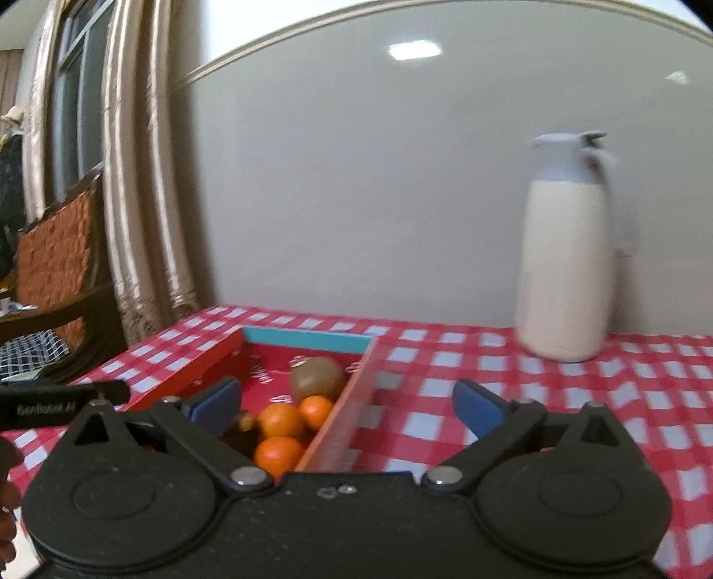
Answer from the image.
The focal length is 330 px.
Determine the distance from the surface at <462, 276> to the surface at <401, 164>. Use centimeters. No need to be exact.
19 centimeters.

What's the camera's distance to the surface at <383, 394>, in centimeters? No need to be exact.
32 centimeters.

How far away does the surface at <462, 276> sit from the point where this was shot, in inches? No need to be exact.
19 inches.

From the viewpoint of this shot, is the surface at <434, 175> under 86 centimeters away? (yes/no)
Yes.

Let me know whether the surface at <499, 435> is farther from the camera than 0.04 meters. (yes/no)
Yes.

